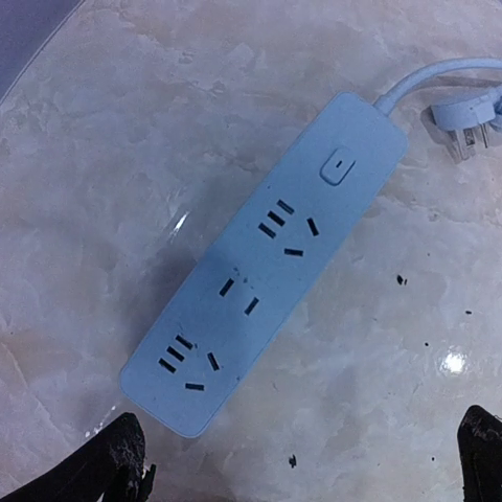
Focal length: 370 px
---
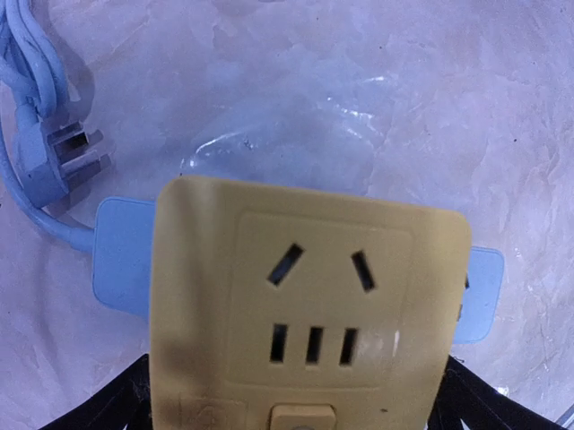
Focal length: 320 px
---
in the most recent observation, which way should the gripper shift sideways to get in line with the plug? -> left
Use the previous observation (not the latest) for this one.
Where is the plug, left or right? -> right
